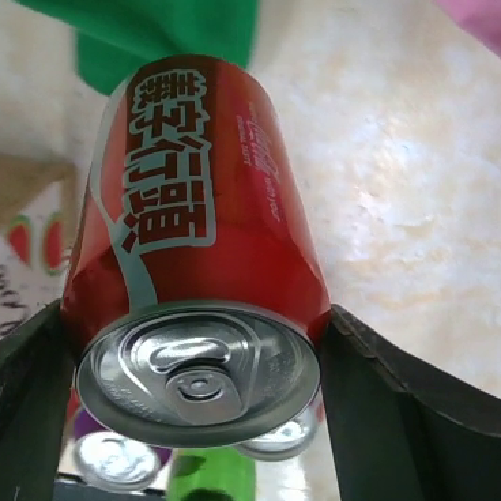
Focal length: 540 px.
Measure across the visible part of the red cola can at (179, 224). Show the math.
True size ≈ 11.1 cm
Edges: (148, 64), (222, 444)
Size in pixels = sqrt((222 - 148)^2 + (444 - 64)^2) = 387 px
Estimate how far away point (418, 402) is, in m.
0.078
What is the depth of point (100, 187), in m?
0.134
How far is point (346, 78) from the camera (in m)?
0.320
